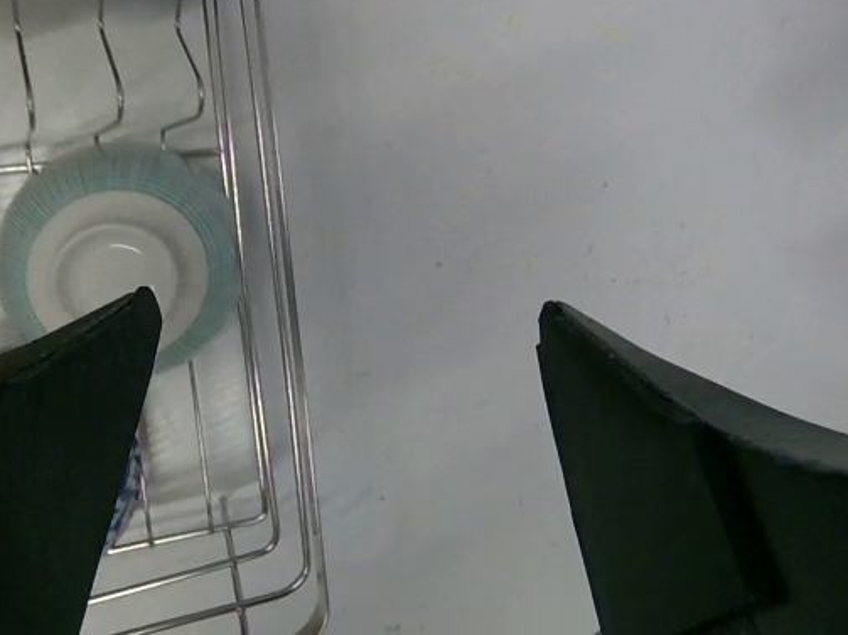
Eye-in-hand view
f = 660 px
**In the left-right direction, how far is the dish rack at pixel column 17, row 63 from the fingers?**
6.7 inches left.

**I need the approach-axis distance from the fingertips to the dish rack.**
7.2 inches.

